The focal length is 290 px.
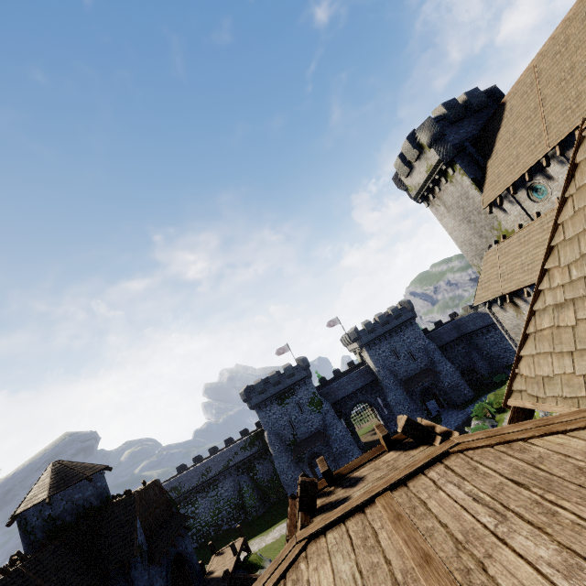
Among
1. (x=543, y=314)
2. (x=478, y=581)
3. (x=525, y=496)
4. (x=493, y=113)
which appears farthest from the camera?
(x=493, y=113)

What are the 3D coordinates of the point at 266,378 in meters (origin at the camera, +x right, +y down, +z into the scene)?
(-4.99, 16.38, 56.06)

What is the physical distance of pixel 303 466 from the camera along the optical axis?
43.4 meters

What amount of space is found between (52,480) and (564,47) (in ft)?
140

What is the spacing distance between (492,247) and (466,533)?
933 inches

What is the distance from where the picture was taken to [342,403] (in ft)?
159

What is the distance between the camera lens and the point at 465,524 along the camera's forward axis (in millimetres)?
2883

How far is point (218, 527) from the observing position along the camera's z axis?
44.3 meters

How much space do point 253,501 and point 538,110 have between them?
175ft

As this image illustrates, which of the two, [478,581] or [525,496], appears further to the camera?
[525,496]

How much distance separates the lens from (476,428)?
92.1 ft

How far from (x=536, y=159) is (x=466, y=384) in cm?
3832

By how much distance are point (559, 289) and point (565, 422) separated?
6.04 ft

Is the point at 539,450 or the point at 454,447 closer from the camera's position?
the point at 539,450

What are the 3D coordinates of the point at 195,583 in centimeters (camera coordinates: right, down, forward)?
(-754, 2248, 2266)

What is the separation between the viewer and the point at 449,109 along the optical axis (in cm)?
2294

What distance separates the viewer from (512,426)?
12.8 ft

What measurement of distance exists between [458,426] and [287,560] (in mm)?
41855

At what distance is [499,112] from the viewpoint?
68.4 ft

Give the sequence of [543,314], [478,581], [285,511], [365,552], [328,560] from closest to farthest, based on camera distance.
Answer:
[478,581]
[365,552]
[328,560]
[543,314]
[285,511]

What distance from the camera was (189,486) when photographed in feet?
149

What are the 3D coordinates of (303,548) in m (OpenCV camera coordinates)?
(0.14, 3.39, 3.88)

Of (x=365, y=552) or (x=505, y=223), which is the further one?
(x=505, y=223)
